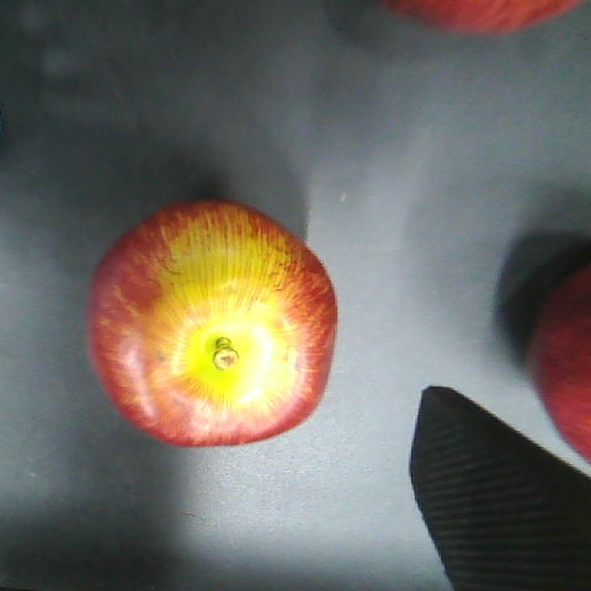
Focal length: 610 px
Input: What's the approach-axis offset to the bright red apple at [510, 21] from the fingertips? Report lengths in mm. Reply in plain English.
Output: In the gripper's forward direction, the gap from the tips to the bright red apple at [510, 21] measures 61 mm.
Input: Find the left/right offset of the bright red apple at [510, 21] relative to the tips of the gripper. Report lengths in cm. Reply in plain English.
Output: Measured left/right from the fingertips, the bright red apple at [510, 21] sits 7.5 cm to the right.
